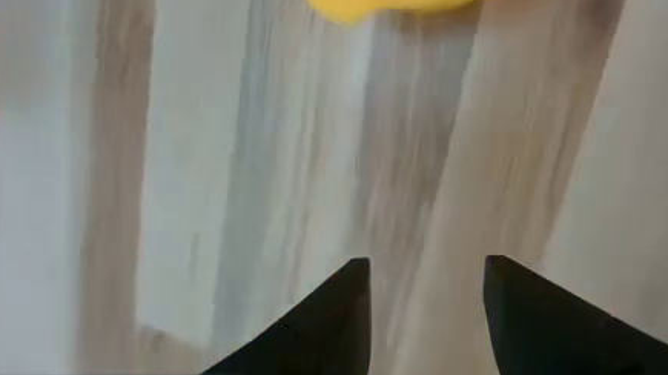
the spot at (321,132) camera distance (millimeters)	199
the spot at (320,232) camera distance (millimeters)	208
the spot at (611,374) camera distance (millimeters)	55
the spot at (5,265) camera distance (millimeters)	283
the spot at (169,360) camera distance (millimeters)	255
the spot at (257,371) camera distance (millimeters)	60
